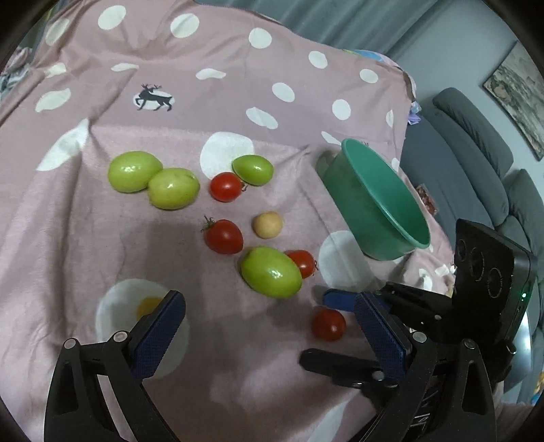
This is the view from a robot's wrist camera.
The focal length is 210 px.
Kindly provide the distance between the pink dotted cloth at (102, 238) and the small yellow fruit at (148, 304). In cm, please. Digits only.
6.9
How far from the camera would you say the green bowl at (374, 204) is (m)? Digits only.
0.210
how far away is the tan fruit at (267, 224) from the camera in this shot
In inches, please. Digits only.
7.4
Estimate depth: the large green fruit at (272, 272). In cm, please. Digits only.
15.0
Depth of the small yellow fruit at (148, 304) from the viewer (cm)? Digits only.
10.6
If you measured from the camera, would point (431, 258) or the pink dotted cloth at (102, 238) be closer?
pink dotted cloth at (102, 238)
